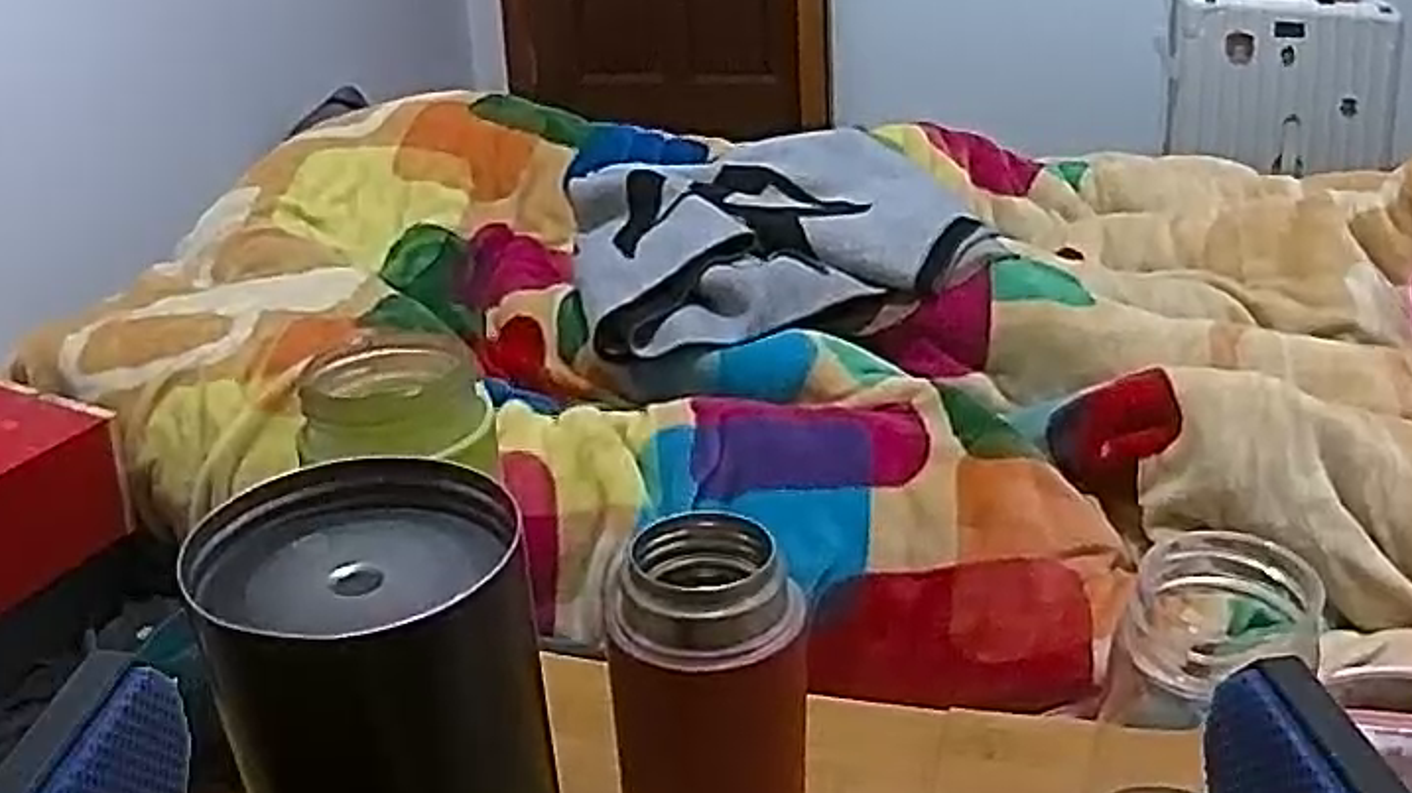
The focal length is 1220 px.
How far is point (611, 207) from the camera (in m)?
1.06
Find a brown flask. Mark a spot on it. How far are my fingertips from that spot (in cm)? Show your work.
Where the fingertips would meet: pixel (695, 665), depth ≈ 12.9 cm
Brown flask: pixel (709, 709), depth ≈ 34.1 cm
Forward = object depth - fingertip depth = 34.1 - 12.9 = 21.2 cm
Right of the fingertips ≈ 0.6 cm
Down from the fingertips ≈ 7.3 cm
Total distance = √(forward² + right² + down²) = √(21.2² + 0.6² + 7.3²) = 22.4 cm
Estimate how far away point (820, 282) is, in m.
0.92
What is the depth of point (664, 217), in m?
1.01
